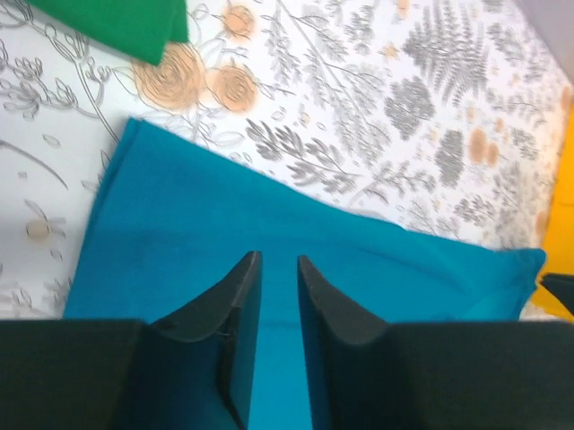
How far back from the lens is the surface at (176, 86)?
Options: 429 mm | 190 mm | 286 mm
190 mm
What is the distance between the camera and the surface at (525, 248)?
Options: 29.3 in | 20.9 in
20.9 in
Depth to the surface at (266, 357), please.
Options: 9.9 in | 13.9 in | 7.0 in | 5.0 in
9.9 in
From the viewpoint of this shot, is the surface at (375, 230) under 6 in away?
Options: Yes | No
No
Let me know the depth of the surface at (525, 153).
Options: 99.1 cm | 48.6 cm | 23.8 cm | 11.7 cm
48.6 cm
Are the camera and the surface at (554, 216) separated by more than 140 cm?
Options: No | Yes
No
